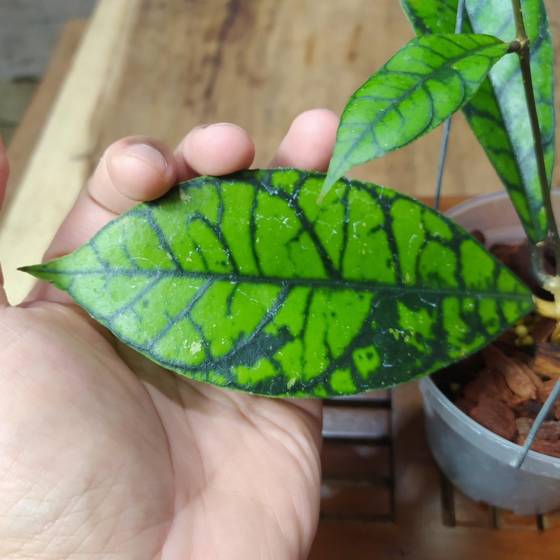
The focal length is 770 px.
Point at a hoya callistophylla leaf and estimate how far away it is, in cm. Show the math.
Position in the image: (292, 283)
Edges: (29, 267), (531, 298)
Size in pixels = sqrt((531 - 29)^2 + (298 - 267)^2) = 503 px
Real size: about 14.0 cm
Distance from the camera = focal length * real size / size in pixels = 770 * 14.0 / 503 = 21.4 cm
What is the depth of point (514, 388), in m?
0.250
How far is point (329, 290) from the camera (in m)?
0.215
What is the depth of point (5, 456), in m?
0.217
